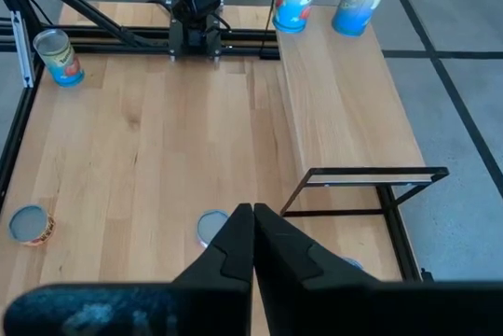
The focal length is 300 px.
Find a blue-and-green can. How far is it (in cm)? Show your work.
Position in the image: (53, 47)
Opposite edges: (46, 64), (72, 51)
Apparent span = sqrt((72 - 46)^2 + (64 - 51)^2) = 29 px
True span ≈ 6.0 cm
Distance from the camera = focal length * true span / apparent span = 300 * 6.0 / 29 = 62.1 cm
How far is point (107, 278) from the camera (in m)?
0.500
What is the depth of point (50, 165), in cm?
58.7
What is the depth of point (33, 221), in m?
0.505
